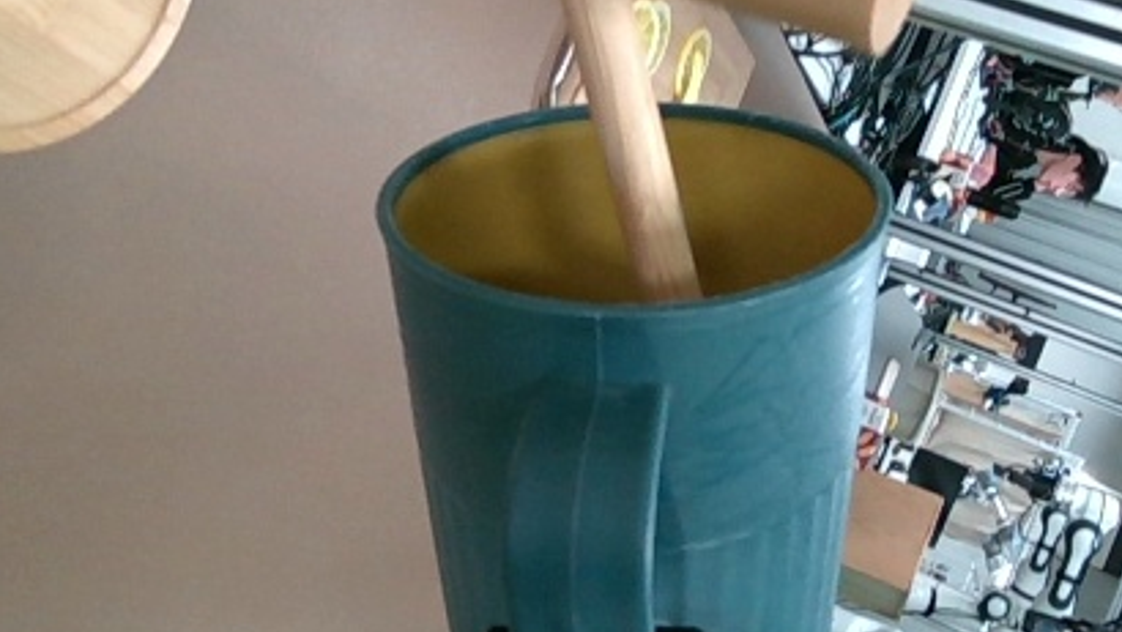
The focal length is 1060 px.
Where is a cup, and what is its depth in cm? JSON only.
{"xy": [638, 463], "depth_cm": 12.4}
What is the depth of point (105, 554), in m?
0.458
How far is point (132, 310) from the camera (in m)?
0.422
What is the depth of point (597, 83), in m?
0.147
